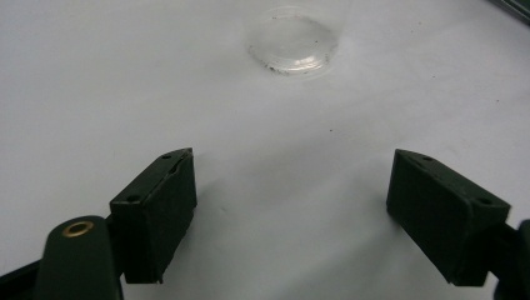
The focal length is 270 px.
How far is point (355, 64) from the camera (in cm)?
13.9
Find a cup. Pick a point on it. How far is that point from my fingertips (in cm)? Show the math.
Where the fingertips would meet: at (288, 168), depth ≈ 11.4 cm
Cup: at (293, 28), depth ≈ 15.3 cm
Forward = object depth - fingertip depth = 15.3 - 11.4 = 3.9 cm
Right of the fingertips ≈ 0.6 cm
Down from the fingertips ≈ -7.7 cm
Total distance = √(forward² + right² + down²) = √(3.9² + 0.6² + (-7.7)²) = 8.7 cm
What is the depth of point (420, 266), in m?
0.092
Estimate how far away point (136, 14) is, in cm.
16.1
